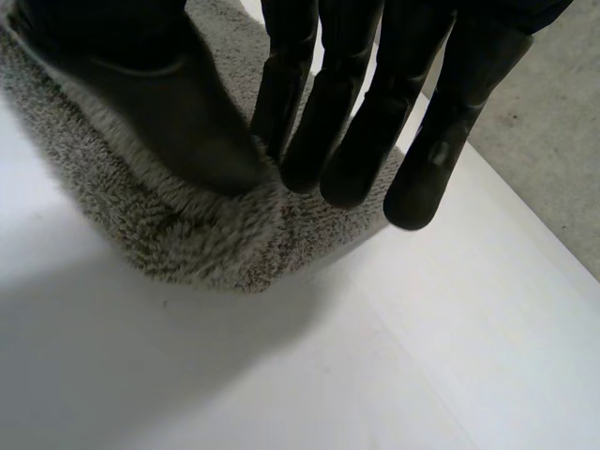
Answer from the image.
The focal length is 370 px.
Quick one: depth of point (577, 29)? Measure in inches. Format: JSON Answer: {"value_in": 20.9}
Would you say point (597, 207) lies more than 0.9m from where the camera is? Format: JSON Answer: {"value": false}
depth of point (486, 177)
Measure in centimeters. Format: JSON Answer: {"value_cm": 56.1}
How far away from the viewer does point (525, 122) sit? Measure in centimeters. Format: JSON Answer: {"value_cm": 59.1}
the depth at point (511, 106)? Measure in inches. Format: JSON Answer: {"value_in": 23.5}
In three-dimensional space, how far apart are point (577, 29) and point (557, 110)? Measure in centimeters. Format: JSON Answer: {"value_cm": 11.1}
